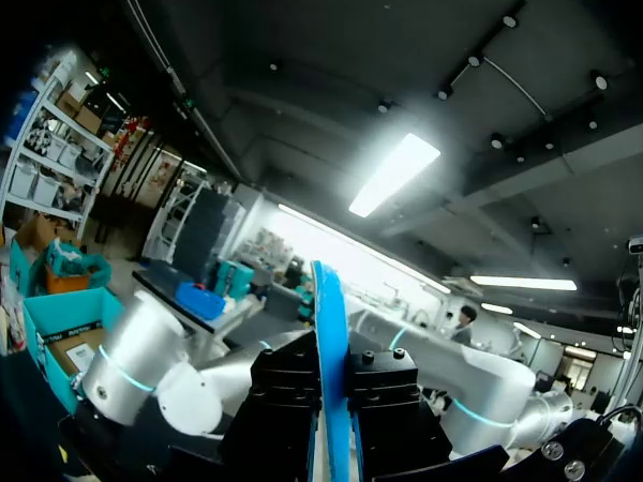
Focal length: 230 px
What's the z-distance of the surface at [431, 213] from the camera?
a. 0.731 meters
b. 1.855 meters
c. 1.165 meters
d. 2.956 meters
d.
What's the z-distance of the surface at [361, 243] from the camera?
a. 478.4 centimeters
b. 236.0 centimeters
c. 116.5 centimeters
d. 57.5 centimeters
a.
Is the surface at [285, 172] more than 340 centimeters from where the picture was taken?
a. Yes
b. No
a.
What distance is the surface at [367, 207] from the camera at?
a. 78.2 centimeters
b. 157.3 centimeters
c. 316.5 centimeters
c.
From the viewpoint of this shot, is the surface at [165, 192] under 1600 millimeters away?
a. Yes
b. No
b.
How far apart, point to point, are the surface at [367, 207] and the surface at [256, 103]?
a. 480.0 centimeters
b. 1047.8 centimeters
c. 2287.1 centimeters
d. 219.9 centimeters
d.
